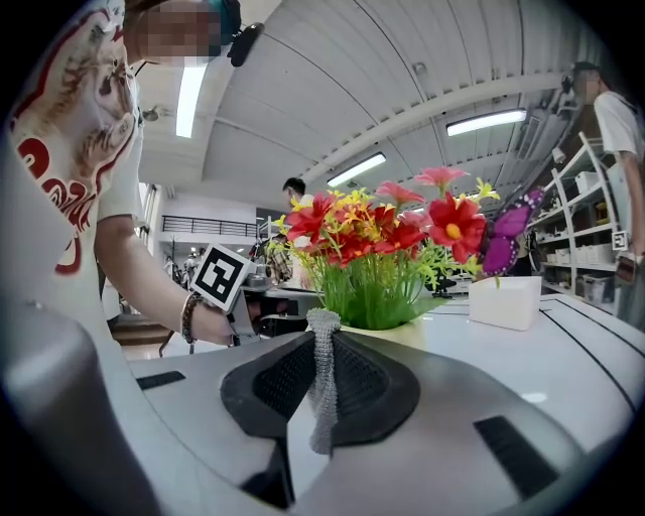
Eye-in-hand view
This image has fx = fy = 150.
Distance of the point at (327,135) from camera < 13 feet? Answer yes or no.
Yes
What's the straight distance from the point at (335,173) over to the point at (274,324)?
11.5 feet
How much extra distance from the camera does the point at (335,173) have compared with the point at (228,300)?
9.6 feet
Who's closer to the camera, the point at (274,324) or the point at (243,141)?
The point at (274,324)
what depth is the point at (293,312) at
0.7 feet
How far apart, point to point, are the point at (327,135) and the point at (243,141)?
4.4 feet
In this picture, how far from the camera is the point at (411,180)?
10.7 feet
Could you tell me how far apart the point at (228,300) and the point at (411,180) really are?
14.2 feet
